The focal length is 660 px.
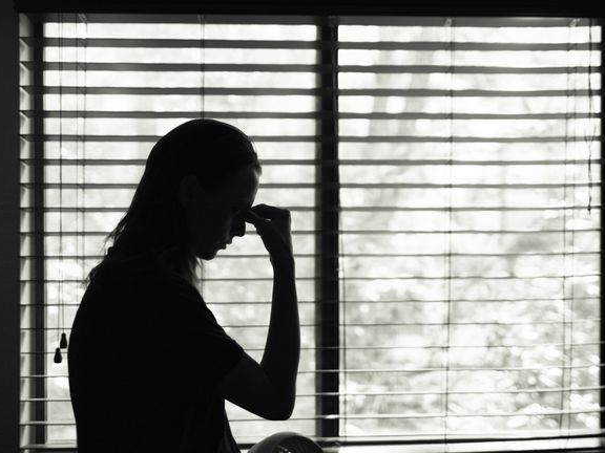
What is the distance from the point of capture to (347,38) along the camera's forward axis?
6.21ft

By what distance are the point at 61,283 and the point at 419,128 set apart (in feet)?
3.58

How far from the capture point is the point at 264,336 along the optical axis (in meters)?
1.90

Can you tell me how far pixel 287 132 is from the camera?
191cm

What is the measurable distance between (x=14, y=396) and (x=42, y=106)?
802 millimetres

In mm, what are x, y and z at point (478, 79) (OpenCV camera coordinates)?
(518, -435, 1920)

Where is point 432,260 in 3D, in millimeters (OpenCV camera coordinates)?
(386, 102, 1944)

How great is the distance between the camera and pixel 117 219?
1.88 meters

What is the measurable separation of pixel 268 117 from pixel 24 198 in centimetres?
70

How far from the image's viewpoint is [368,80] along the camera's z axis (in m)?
1.88

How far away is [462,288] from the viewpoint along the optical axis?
191cm

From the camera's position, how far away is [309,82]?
190cm

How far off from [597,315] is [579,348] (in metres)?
0.12

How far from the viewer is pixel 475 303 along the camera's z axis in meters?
1.92

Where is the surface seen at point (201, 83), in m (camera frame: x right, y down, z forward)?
(-0.28, -0.40, 1.84)

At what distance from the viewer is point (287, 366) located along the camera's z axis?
111cm

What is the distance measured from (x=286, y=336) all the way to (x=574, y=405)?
1.19m

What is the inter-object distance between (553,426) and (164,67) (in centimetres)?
154
